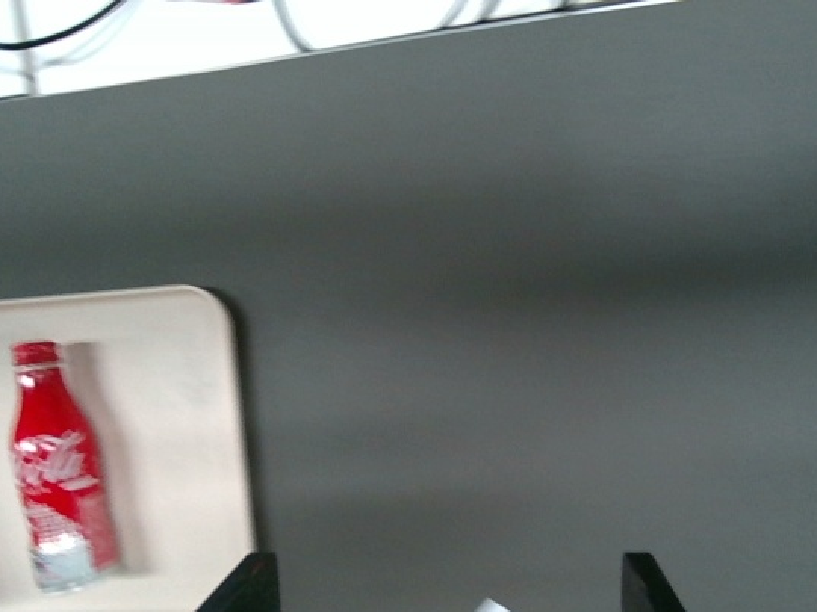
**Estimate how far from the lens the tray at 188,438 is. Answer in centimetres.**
About 45.4 centimetres.

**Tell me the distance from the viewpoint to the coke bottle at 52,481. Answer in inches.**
The coke bottle at 52,481 sits about 16.4 inches away.

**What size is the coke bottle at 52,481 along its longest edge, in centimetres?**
About 18.2 centimetres, I think.

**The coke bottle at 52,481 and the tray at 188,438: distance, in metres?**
I'd say 0.093 metres.

